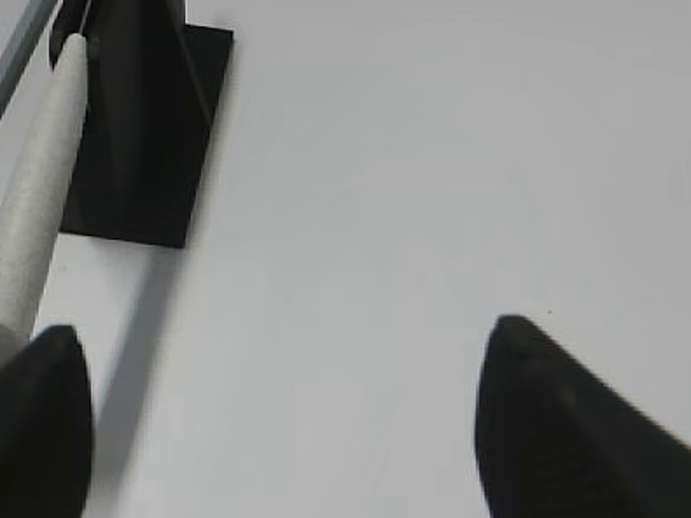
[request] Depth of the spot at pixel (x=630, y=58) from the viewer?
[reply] approximately 52.4 centimetres
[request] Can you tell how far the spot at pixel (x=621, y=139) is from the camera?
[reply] approximately 48.3 centimetres
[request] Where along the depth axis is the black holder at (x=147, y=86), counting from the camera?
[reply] approximately 40.2 centimetres
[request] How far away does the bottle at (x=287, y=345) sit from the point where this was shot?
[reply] no bottle visible
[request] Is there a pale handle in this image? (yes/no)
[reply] yes
